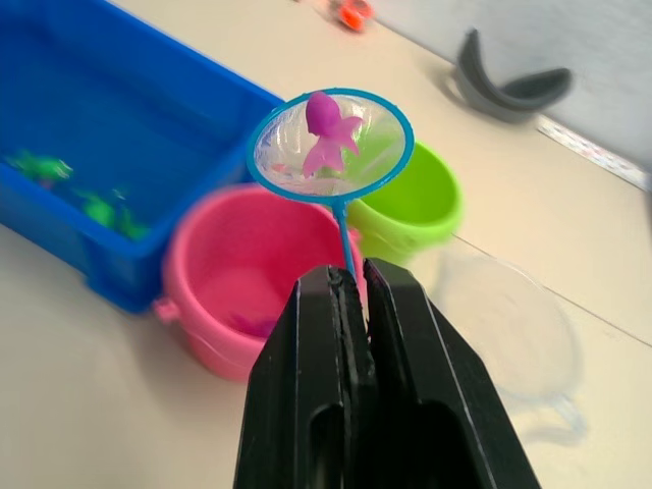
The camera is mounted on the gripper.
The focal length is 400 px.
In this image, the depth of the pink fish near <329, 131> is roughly 17 cm.
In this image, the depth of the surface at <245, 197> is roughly 24 cm.
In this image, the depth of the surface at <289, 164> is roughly 17 cm.
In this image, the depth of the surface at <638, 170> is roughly 71 cm.
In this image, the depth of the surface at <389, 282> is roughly 8 cm.
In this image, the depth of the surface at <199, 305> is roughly 21 cm.
